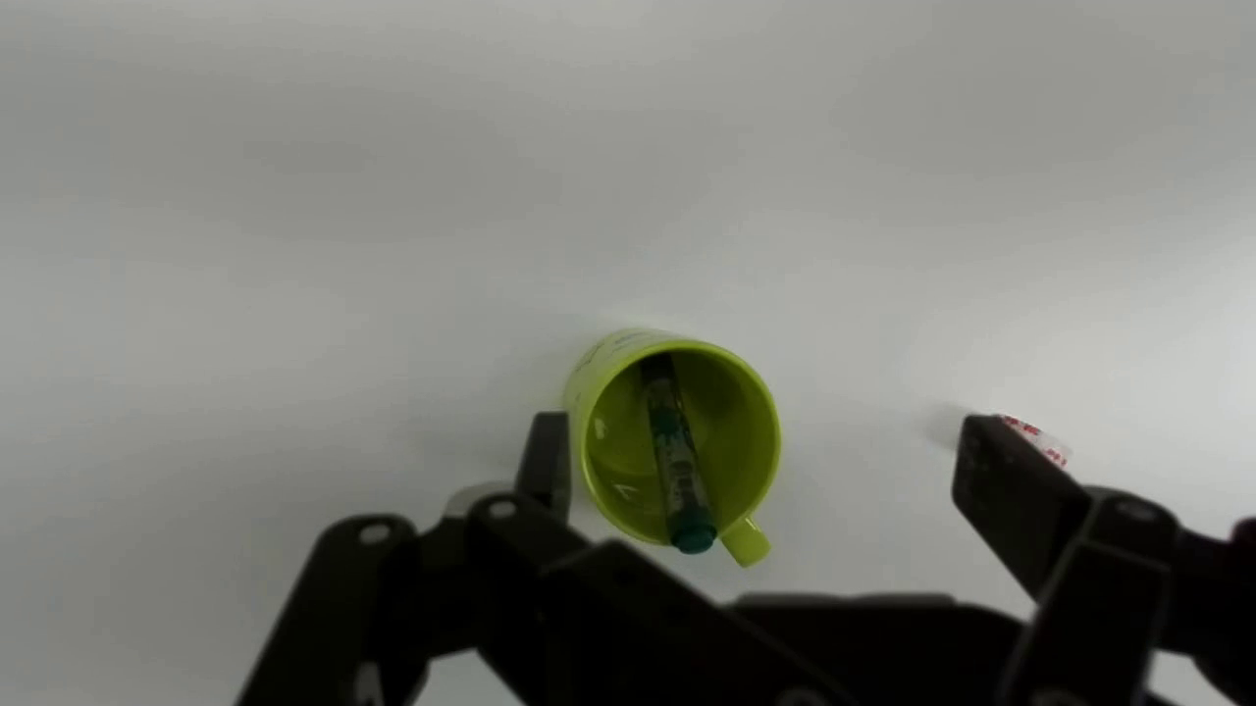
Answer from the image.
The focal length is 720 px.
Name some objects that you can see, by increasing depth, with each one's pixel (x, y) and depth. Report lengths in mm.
- green marker: [690, 527], 275 mm
- green mug: [731, 414], 344 mm

